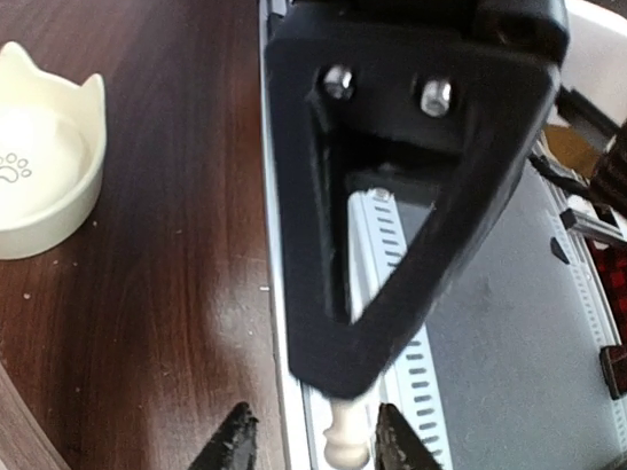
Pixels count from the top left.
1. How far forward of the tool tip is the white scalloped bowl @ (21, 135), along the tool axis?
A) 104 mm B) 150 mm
B
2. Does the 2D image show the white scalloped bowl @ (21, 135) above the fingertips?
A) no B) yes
B
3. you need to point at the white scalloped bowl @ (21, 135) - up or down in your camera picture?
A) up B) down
A
